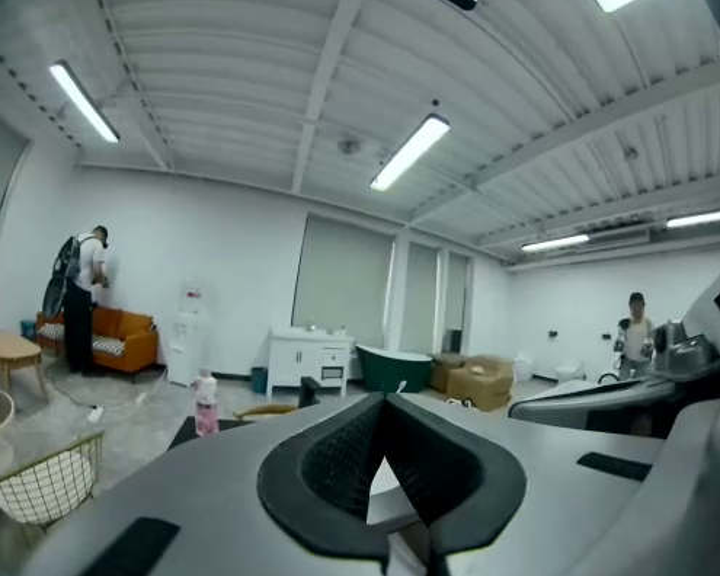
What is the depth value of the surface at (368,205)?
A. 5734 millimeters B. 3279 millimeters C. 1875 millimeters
B. 3279 millimeters
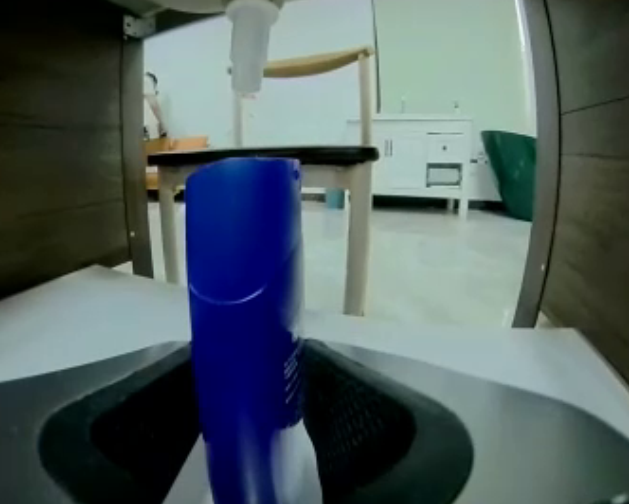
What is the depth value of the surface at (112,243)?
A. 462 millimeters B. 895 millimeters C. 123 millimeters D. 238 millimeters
A. 462 millimeters
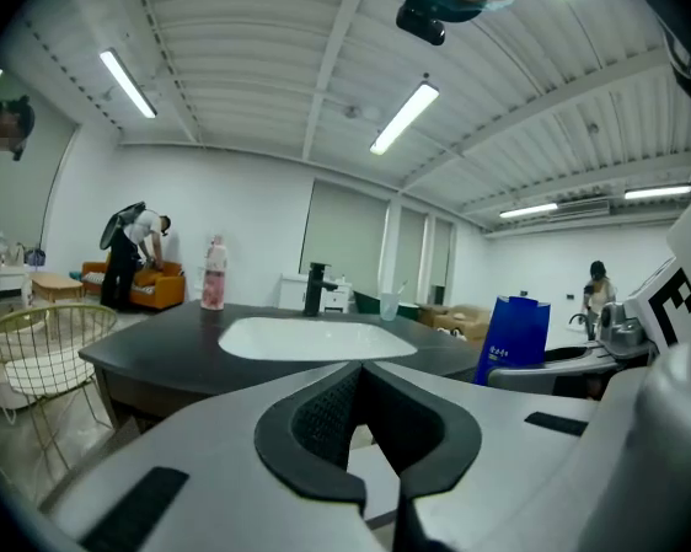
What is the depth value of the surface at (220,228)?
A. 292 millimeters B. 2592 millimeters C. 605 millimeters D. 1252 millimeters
B. 2592 millimeters
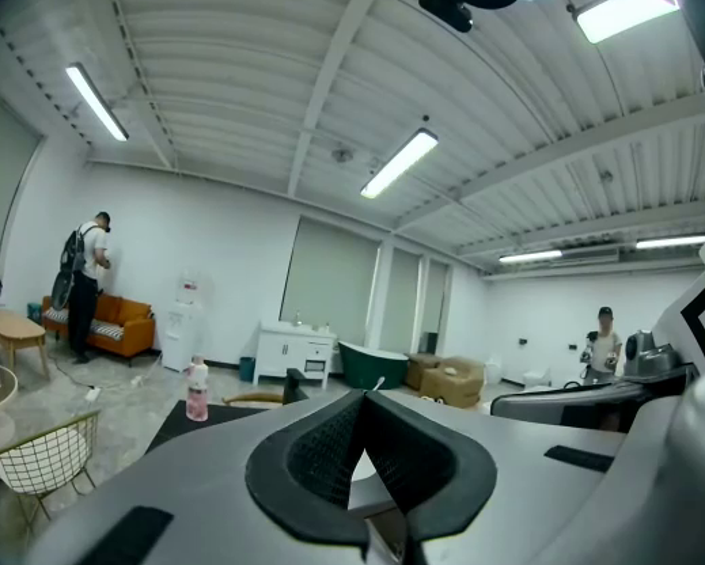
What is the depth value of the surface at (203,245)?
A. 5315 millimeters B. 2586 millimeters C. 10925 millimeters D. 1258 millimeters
B. 2586 millimeters
